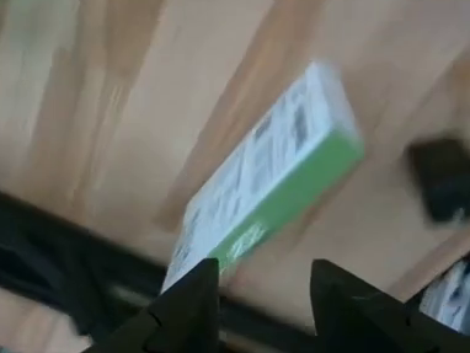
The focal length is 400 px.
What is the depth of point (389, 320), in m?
0.07
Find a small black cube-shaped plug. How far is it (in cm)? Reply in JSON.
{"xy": [452, 177], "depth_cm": 18.1}
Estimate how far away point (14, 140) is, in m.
0.24
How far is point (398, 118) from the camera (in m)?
0.21
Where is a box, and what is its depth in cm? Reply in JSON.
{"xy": [298, 151], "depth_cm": 13.8}
